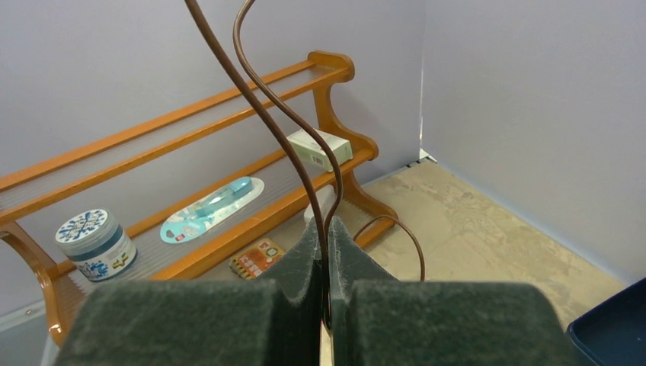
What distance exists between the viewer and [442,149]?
765 mm

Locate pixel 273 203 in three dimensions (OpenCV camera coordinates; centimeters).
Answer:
(-8.3, 2.2, 49.0)

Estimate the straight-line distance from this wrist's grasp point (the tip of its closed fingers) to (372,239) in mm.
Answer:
455

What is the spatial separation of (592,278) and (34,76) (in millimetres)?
844

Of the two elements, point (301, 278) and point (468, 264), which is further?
point (468, 264)

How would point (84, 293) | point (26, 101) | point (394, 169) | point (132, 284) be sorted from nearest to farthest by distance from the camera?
1. point (132, 284)
2. point (84, 293)
3. point (26, 101)
4. point (394, 169)

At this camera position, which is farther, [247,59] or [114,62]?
[247,59]

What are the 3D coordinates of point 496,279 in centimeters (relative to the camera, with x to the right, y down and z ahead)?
(26.1, 14.2, 51.4)

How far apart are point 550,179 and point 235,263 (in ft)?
1.80

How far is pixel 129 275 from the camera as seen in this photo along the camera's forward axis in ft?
1.37

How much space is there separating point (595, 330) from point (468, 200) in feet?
0.97

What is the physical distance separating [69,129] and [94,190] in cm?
10.7

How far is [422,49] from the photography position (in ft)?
2.29

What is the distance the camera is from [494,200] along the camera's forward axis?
2.152 ft

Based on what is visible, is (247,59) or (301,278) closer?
(301,278)

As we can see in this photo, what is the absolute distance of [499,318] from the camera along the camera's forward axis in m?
0.03

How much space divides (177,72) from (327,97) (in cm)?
25.0

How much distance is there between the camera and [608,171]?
0.45 m

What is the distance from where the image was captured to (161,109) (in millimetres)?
530

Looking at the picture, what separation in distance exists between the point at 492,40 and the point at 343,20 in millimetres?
256

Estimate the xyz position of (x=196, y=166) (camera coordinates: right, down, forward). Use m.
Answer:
(-0.243, -0.040, 0.603)

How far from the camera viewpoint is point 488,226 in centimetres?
60.4

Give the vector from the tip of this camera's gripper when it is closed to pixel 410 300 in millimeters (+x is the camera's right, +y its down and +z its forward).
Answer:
(10, -4, -117)

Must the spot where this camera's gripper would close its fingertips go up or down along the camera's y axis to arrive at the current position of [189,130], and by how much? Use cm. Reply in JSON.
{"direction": "up", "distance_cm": 9.4}

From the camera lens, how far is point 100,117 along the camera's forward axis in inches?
19.53

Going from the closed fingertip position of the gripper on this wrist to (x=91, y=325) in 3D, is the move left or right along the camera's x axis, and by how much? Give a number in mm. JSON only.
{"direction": "left", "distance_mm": 21}

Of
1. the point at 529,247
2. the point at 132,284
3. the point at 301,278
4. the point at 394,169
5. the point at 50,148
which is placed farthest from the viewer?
the point at 394,169
